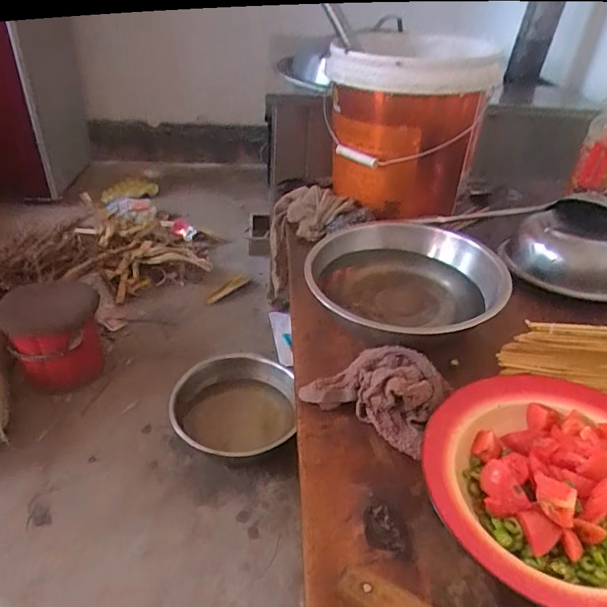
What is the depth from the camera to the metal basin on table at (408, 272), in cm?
59.1
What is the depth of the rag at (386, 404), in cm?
51.0
